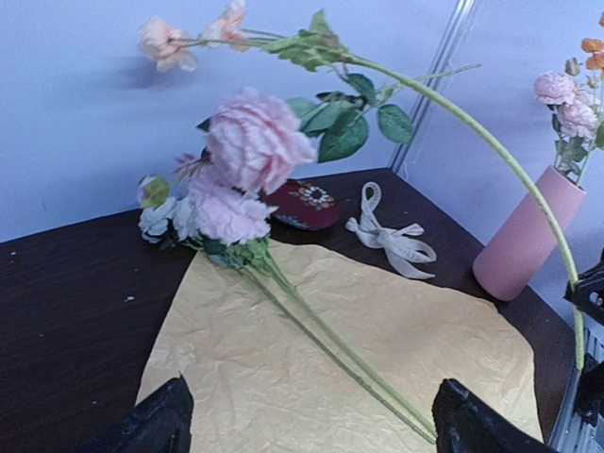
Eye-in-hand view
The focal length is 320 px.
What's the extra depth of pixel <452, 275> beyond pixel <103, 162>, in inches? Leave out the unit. 7.2
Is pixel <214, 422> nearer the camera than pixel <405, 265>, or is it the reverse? pixel <214, 422>
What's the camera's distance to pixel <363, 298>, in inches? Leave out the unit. 18.2
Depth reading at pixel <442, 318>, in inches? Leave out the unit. 18.4
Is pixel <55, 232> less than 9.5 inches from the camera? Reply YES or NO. NO
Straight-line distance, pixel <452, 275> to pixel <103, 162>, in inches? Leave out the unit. 25.4
